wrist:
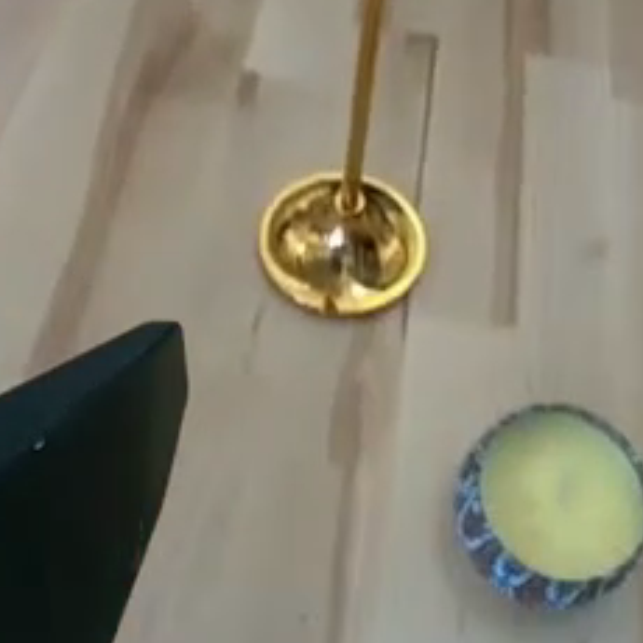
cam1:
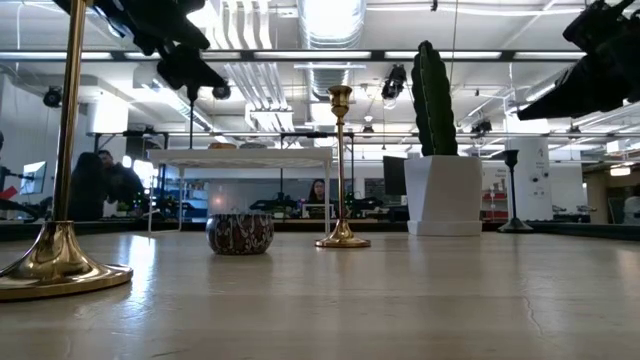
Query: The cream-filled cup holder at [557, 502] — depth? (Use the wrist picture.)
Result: 11 in.
